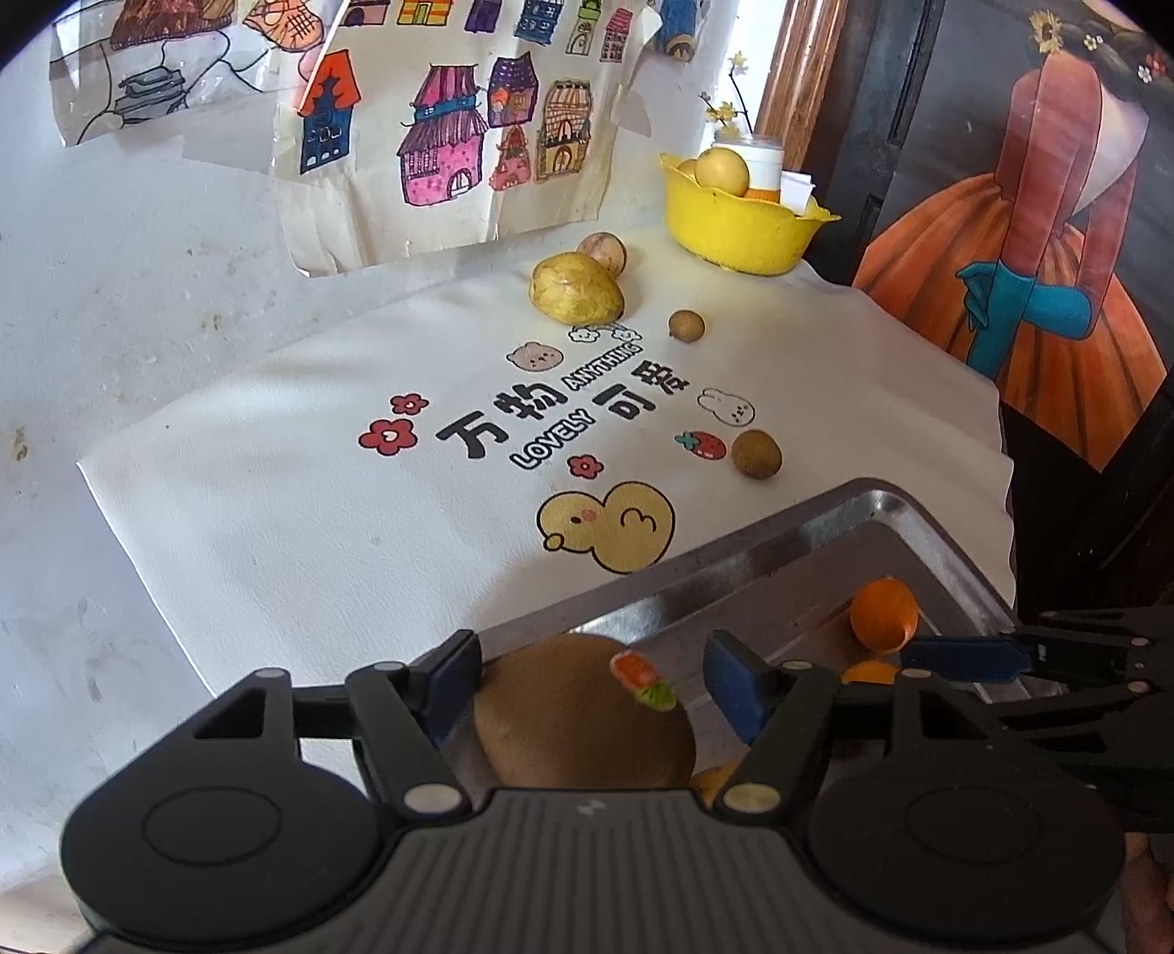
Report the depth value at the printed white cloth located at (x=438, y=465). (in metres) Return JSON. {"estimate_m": 0.268}
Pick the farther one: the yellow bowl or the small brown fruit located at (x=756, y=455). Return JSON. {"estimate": "yellow bowl"}
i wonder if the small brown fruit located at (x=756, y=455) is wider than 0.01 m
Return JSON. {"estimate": true}
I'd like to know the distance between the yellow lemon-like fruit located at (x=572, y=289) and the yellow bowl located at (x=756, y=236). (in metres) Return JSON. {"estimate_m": 0.268}
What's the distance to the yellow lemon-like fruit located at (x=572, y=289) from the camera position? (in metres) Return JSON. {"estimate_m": 0.364}
